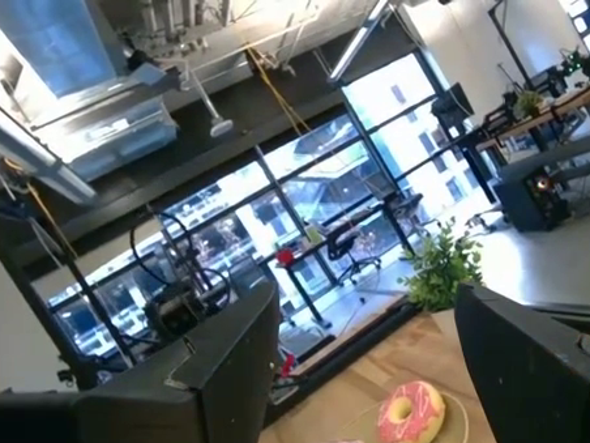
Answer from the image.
[request] Q: how far are the fingertips from the small red-frosted donut seen at [411, 412]?
[reply] Approximately 39.4 cm
